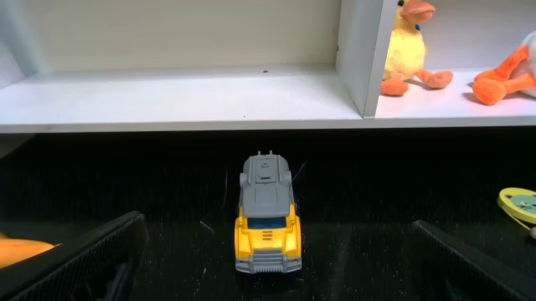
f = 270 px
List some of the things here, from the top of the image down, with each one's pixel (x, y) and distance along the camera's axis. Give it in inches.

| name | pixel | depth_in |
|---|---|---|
| yellow duck plush toy | [407, 50] | 12.9 |
| white orange plush toy | [517, 73] | 11.7 |
| white shelf | [270, 97] | 13.5 |
| white shelf | [457, 100] | 12.1 |
| yellow green round toy | [519, 203] | 11.1 |
| yellow gray toy truck | [267, 227] | 9.0 |

